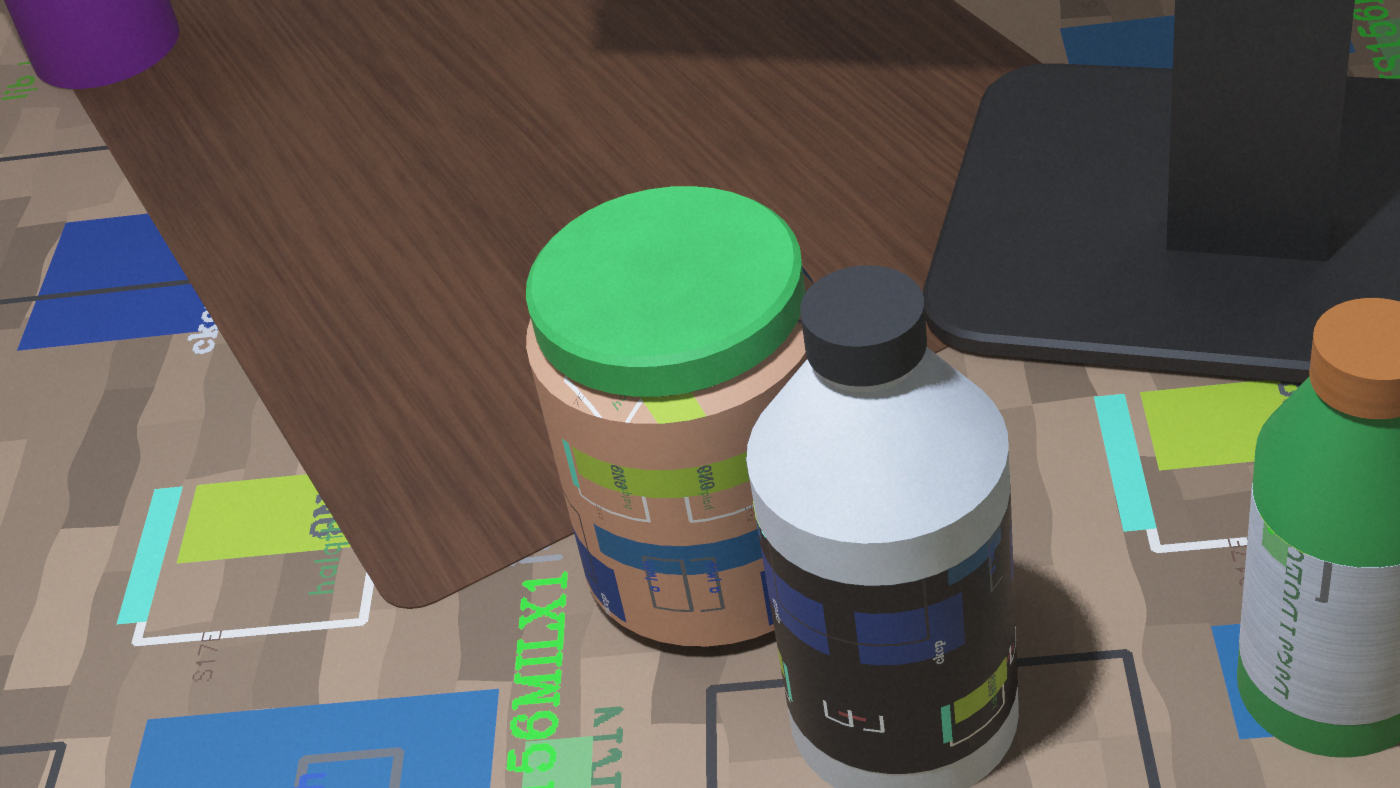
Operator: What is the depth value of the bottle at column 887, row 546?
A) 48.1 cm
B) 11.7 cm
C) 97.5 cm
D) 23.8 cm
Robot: A)
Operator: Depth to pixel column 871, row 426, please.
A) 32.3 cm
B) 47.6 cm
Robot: B)
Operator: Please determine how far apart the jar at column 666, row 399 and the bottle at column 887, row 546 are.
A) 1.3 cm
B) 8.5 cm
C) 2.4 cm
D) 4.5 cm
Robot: B)
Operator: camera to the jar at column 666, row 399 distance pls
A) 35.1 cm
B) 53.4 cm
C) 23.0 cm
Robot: B)
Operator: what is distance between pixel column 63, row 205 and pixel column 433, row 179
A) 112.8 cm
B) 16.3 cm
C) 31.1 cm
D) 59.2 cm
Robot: B)
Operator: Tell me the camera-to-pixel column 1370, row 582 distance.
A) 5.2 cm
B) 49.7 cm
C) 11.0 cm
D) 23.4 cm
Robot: B)
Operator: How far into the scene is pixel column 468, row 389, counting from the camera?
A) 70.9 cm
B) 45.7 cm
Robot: A)
